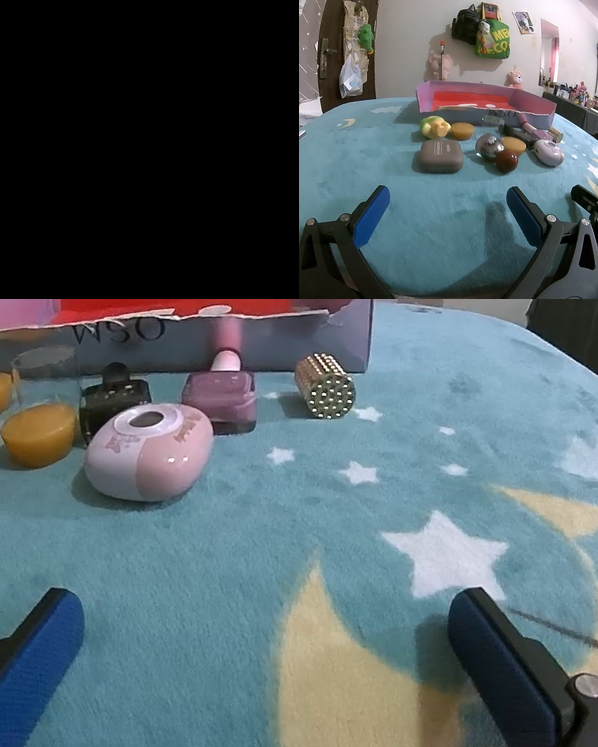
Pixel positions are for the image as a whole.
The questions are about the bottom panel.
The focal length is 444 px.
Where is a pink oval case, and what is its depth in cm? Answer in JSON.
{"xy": [148, 453], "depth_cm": 14.9}
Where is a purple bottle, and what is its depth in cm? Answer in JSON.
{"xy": [224, 394], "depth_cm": 20.1}
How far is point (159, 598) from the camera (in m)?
0.121
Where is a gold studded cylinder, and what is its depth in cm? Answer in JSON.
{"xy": [324, 386], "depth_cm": 21.1}
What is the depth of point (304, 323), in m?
0.250
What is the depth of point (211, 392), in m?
0.203
